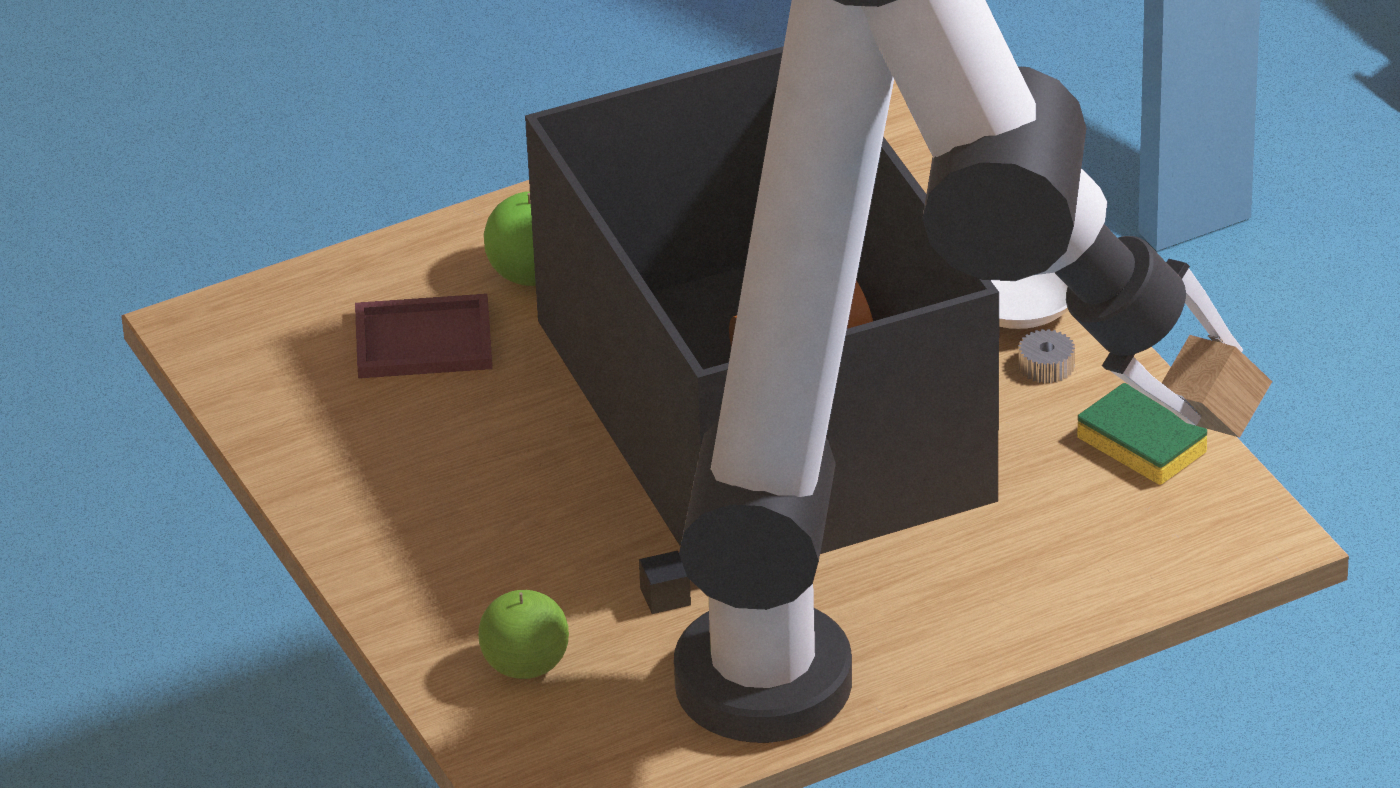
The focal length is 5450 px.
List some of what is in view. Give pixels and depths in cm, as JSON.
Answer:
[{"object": "tray", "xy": [423, 336], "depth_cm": 466.8}, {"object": "sponge", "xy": [1141, 434], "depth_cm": 450.3}]

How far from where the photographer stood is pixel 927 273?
4.472m

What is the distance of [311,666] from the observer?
18.027 feet

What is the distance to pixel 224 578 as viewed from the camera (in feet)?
18.383

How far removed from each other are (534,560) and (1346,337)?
164.6 cm

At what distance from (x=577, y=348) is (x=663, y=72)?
1710mm

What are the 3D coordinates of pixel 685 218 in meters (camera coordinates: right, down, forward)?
(-0.012, -0.150, 4.670)

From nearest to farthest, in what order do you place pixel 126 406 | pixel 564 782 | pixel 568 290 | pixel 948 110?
pixel 948 110
pixel 564 782
pixel 568 290
pixel 126 406

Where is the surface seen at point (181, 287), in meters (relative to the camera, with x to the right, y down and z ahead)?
(-0.569, -0.117, 5.980)

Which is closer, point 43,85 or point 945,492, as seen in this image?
point 945,492

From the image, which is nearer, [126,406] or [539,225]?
[539,225]

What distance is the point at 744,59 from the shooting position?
459.6 centimetres

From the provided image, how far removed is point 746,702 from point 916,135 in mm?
797

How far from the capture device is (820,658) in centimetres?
428.8

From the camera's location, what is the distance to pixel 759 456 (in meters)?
4.113

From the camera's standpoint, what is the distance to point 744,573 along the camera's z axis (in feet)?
13.670

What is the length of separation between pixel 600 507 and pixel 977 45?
793 mm

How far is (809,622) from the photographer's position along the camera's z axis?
4.255 m
